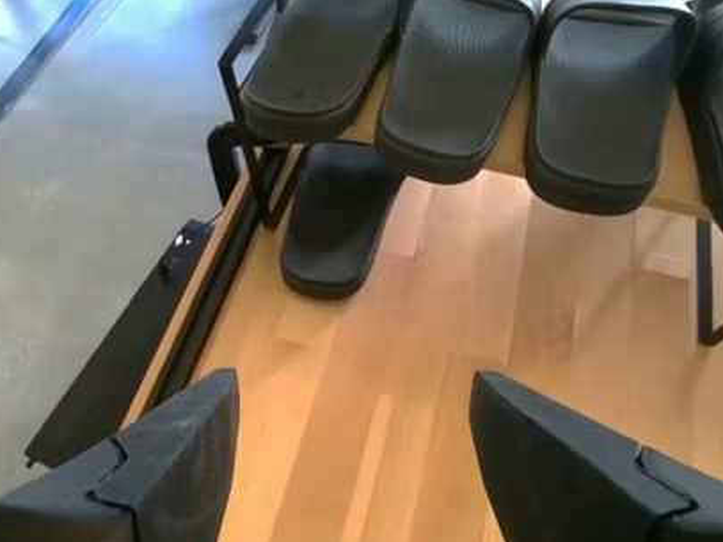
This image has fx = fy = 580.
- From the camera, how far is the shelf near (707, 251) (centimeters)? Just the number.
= 54.2
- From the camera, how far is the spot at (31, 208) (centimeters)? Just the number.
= 158.8
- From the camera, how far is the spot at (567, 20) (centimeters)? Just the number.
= 40.1
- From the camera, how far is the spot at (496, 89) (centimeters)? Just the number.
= 38.1
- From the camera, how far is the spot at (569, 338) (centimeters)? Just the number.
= 49.0
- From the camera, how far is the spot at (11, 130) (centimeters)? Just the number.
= 175.7
